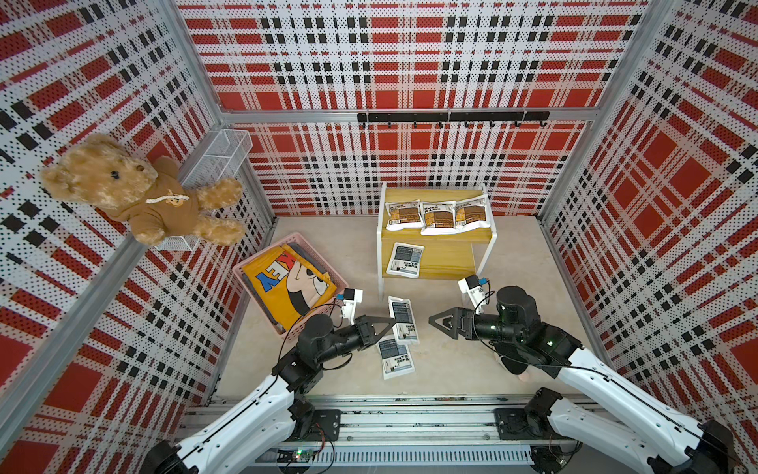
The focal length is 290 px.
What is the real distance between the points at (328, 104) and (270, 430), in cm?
87.8
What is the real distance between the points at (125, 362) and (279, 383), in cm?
34.7
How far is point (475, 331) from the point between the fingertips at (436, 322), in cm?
10.6
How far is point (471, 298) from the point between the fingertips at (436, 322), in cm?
11.0
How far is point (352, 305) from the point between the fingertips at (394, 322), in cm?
11.2
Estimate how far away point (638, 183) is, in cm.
79.9
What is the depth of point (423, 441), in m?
0.736
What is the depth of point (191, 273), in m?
0.800
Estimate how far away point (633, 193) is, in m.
0.810
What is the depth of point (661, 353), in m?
0.734
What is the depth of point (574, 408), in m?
0.614
